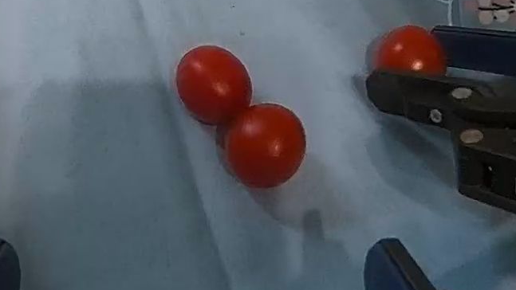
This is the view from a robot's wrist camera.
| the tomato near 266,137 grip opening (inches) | 1.1 |
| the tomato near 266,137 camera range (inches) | 6.2 |
